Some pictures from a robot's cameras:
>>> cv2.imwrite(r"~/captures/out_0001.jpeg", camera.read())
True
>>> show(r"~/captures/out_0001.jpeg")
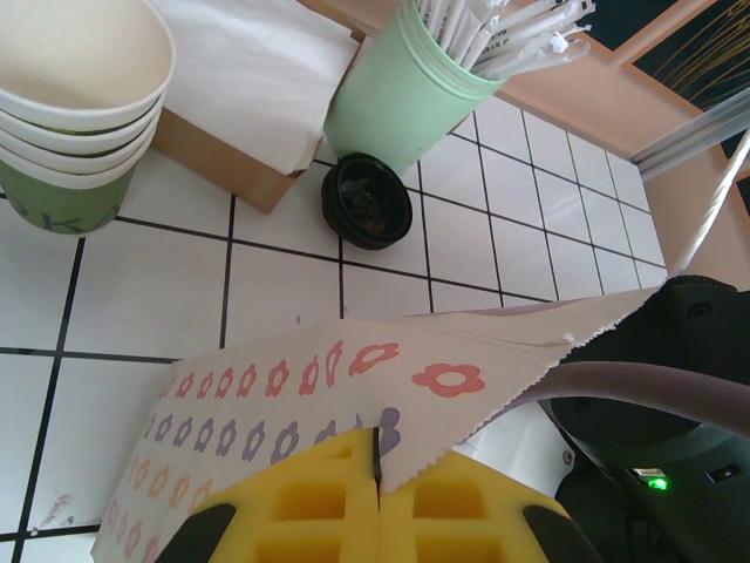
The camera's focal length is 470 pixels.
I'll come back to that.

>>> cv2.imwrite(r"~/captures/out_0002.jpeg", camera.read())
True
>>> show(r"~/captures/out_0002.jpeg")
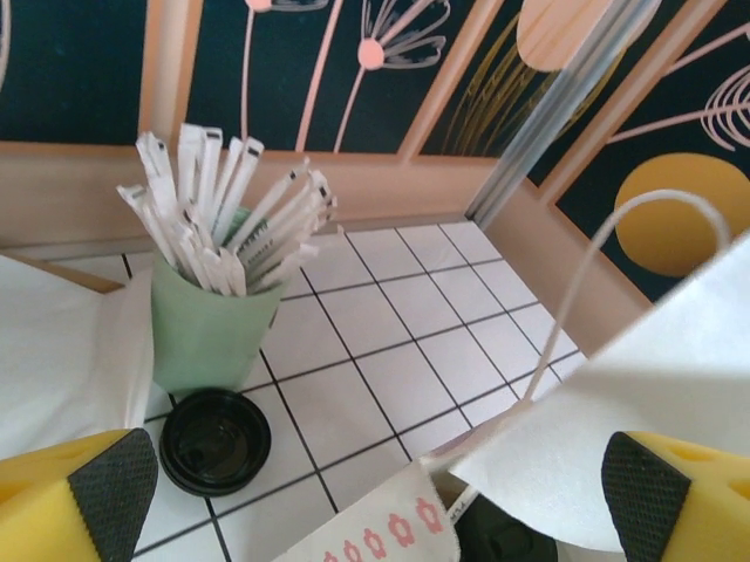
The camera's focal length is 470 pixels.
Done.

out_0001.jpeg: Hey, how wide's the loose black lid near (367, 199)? 3.4 inches.
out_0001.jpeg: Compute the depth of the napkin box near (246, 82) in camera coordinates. 14.8 inches.
